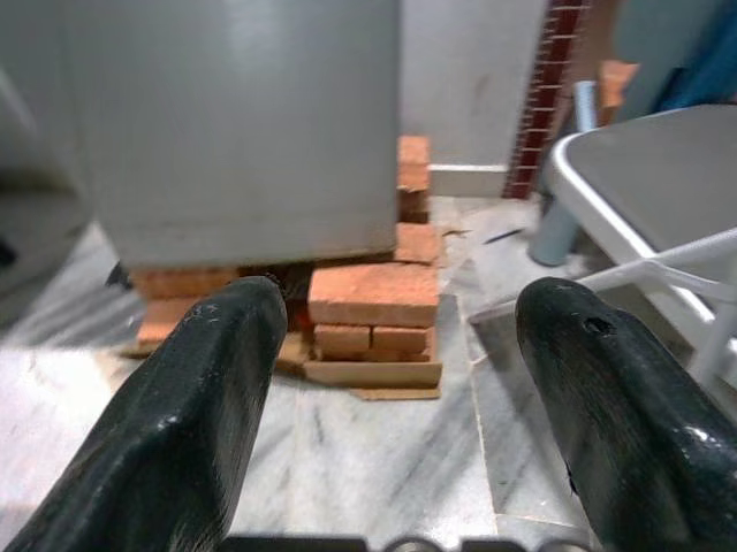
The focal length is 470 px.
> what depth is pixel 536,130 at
995 millimetres
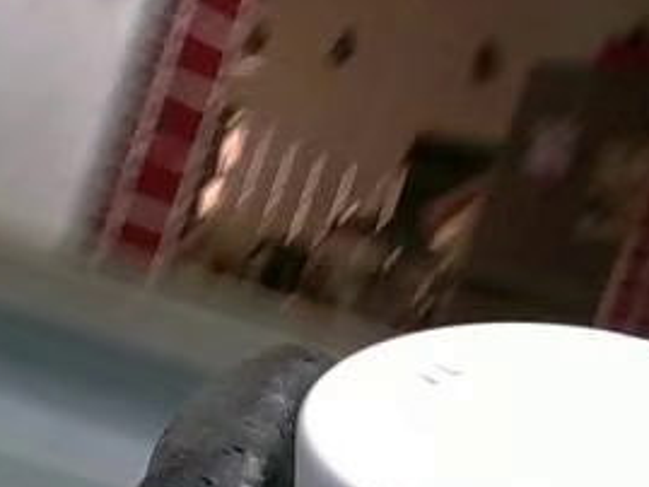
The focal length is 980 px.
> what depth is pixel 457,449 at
62 millimetres
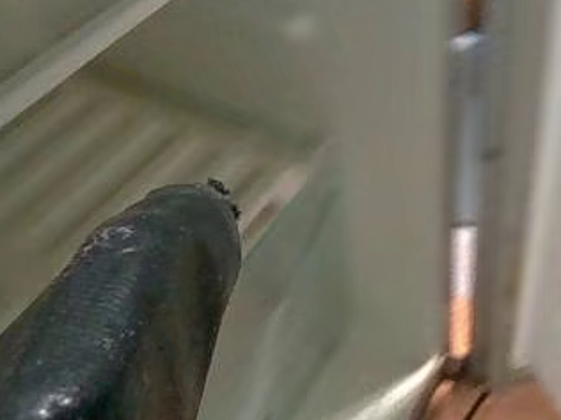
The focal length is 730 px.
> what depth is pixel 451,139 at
435 millimetres
